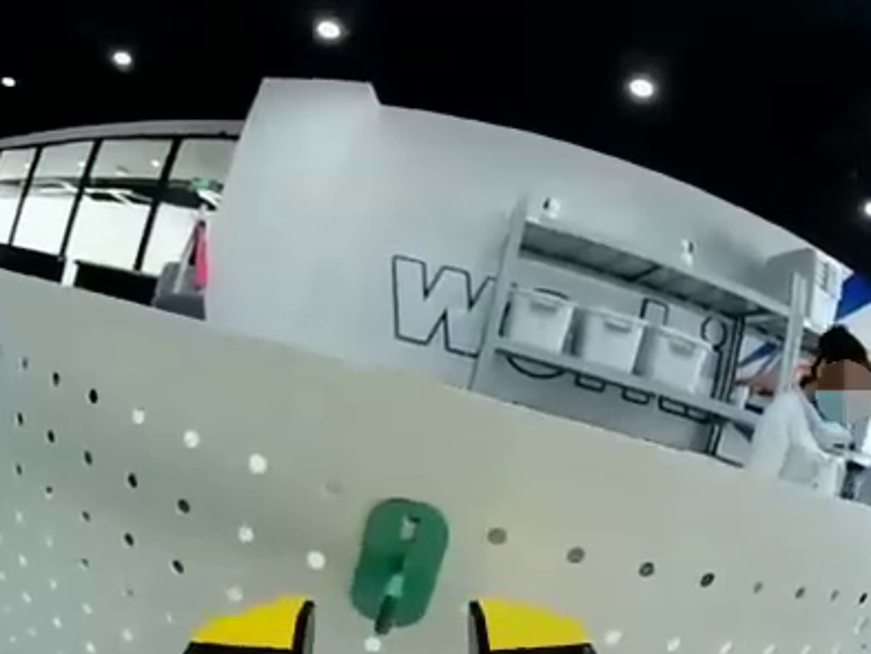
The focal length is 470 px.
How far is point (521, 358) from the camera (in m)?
2.40
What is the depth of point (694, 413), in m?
2.27
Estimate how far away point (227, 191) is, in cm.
245.6
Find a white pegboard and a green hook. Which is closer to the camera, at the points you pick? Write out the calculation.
White pegboard: pixel (74, 502), depth ≈ 16.1 cm
Green hook: pixel (397, 564), depth ≈ 13.7 cm
Comparison: 13.7 < 16.1
Closer: green hook
